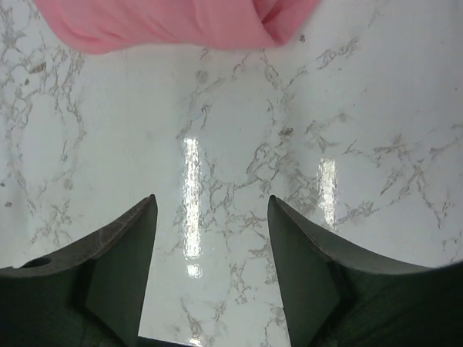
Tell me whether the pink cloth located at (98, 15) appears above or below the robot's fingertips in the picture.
In the picture, the pink cloth located at (98, 15) is above the robot's fingertips.
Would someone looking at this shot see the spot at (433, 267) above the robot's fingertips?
No.
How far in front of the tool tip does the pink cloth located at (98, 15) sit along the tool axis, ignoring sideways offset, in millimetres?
The pink cloth located at (98, 15) is 212 mm ahead.
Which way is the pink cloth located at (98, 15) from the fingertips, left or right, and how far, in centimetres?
Should be 11 cm to the left.
